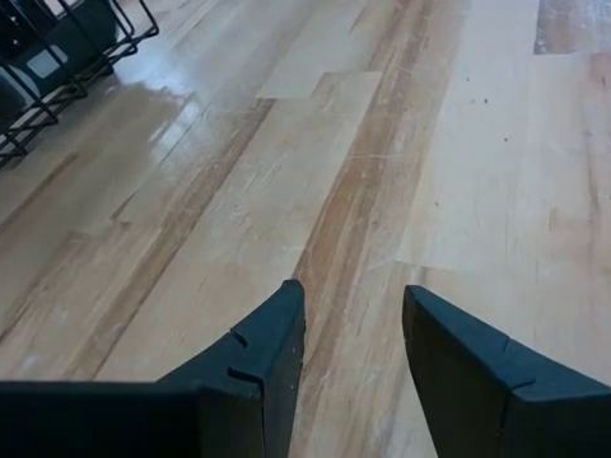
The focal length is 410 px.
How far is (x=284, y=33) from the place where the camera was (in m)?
0.352

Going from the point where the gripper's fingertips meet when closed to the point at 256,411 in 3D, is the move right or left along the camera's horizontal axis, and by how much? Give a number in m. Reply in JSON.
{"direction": "left", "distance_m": 0.019}

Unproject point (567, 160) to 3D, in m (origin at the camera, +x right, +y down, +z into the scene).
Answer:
(0.126, -0.033, 0.194)

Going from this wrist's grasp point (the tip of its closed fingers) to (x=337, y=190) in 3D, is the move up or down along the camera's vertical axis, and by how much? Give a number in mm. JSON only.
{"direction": "up", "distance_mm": 41}

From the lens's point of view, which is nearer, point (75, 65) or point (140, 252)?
point (140, 252)

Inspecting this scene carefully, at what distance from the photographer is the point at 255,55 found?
34.0 centimetres

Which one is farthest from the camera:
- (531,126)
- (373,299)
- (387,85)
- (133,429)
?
(387,85)

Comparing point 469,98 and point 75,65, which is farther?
point 75,65

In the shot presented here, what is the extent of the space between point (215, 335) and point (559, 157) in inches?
7.19

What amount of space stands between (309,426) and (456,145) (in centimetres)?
15.7

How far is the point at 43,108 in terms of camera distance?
0.323 m

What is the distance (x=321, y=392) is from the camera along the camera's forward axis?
0.154 meters

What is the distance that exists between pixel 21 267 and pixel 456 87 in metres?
0.282

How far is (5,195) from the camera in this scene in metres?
0.301

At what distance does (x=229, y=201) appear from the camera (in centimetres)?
23.5

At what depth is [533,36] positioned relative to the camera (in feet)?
0.863

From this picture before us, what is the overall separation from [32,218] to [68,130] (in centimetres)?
10.0

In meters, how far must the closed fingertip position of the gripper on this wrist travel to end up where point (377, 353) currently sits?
0.058

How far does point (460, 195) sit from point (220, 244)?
12.2 centimetres

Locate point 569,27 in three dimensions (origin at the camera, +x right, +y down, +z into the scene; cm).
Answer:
(17.0, -13.0, 25.9)

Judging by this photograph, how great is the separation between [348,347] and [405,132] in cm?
13.1

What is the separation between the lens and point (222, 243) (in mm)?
216

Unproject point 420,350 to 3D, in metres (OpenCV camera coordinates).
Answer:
(0.025, 0.026, 0.087)

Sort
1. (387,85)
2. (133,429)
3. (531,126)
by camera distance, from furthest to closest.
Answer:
(387,85) → (531,126) → (133,429)

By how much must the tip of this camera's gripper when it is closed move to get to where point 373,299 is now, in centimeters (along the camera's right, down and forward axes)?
(1.6, 1.0, 6.4)

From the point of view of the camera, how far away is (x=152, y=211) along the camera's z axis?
246mm

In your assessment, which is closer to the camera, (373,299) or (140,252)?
(373,299)
